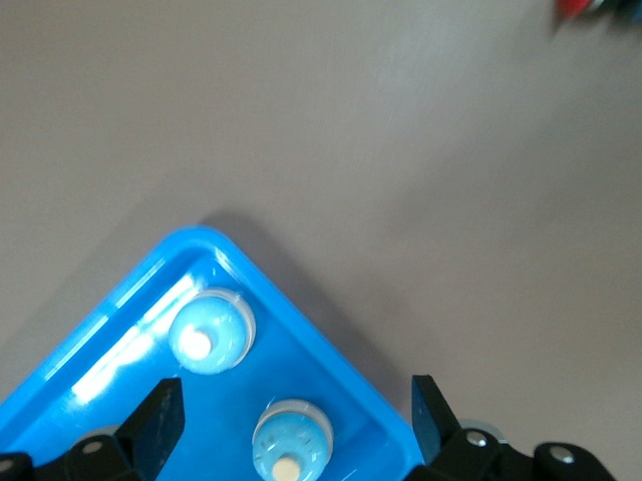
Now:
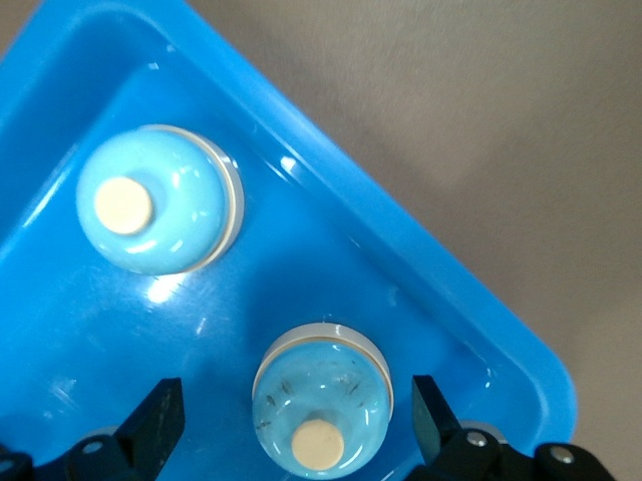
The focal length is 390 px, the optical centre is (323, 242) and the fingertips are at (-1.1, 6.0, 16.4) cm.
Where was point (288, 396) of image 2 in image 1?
[272, 443]
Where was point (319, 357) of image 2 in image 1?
[291, 422]
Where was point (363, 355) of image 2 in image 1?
[315, 422]
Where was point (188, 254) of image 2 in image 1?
[226, 364]
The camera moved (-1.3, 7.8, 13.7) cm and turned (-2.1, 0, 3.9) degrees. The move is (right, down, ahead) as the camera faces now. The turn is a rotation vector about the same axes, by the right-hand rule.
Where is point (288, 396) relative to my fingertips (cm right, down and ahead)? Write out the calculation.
Same point in image 1: (272, 443)
Lens distortion: small
With the camera's turn undone = (272, 443) rotated by (2.1, 0, -3.9) degrees = (286, 428)
Parallax in y = 428 - 396 = 32 px
Pixels from centre = 428 - 242 = 186 px
Depth = (focal length × move down - pixels from centre × move ahead) / parallax = (390 × 7.8 - 186 × 13.7) / 32 = (3042 - 2548.2) / 32 = 493.8 / 32 = 15.4 cm
Right of the camera = (x - centre x) × depth / focal length = (288 - 323) × 15.4 / 390 = -1.4 cm
Down from the camera = (y - centre y) × depth / focal length = (396 - 242) × 15.4 / 390 = 6.1 cm
Offset = (right, down, depth) - fingertips = (-1.4, 6.1, 15.4) - (-1.1, 6.0, 16.4) = (-0.3, 0.1, -1.0) cm
Is that point where the fingertips would close? yes
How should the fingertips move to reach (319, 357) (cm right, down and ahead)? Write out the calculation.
Same point in image 1: (291, 422)
Lens distortion: small
With the camera's turn undone = (291, 422) rotated by (2.1, 0, -3.9) degrees = (303, 407)
Parallax in y = 407 - 357 = 50 px
Pixels from centre = 407 - 242 = 165 px
Depth = (focal length × move down - pixels from centre × move ahead) / parallax = (390 × 7.8 - 165 × 13.7) / 50 = (3042 - 2260.5) / 50 = 781.5 / 50 = 15.6 cm
Right of the camera = (x - centre x) × depth / focal length = (319 - 323) × 15.6 / 390 = -0.2 cm
Down from the camera = (y - centre y) × depth / focal length = (357 - 242) × 15.6 / 390 = 4.6 cm
Offset = (right, down, depth) - fingertips = (-0.2, 4.6, 15.6) - (-1.1, 6.0, 16.4) = (0.9, -1.4, -0.8) cm
Is that point where the fingertips would close? maybe
